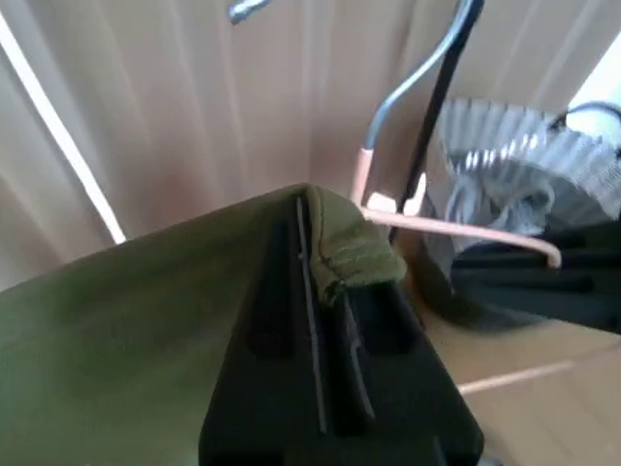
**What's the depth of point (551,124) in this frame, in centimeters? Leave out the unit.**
100.5

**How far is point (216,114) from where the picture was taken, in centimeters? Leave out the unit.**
75.7

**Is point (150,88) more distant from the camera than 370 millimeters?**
Yep.

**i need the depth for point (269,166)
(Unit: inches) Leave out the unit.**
36.4

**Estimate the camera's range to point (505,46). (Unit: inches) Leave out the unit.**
37.7

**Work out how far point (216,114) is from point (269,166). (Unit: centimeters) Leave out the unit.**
19.2

